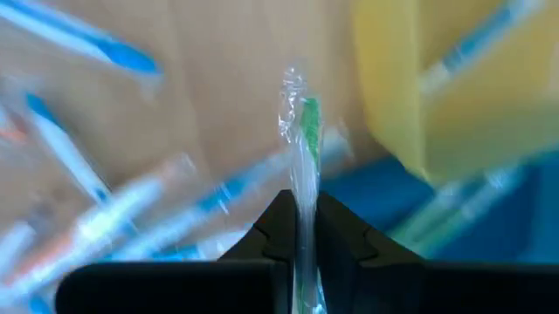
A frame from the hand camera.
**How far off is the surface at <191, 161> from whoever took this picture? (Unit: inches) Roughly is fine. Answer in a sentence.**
The range from the camera to the surface at <191, 161> is 7 in.

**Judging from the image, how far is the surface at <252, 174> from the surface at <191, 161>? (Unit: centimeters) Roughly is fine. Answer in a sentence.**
Measured in 3D, the distance from the surface at <252, 174> to the surface at <191, 161> is 4 cm.

